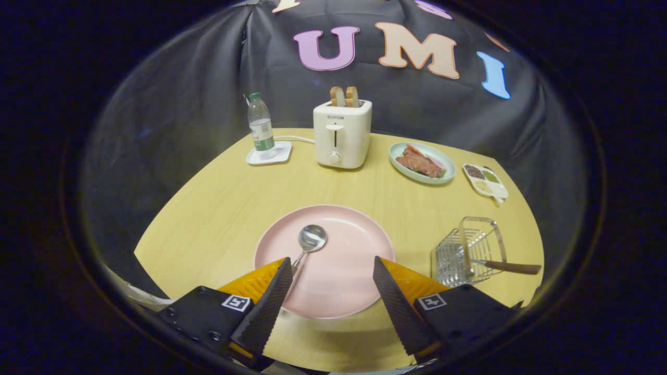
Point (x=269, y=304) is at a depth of 7.6 centimeters.
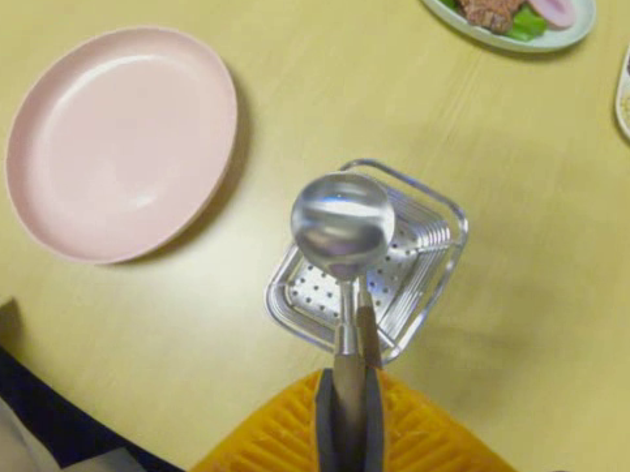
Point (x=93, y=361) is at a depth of 30.9 centimeters.
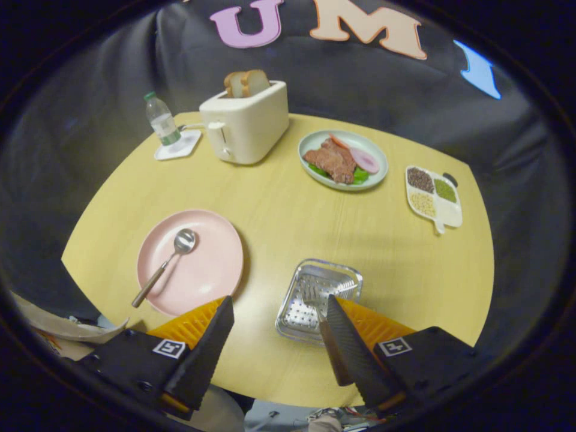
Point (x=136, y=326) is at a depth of 23.4 centimeters.
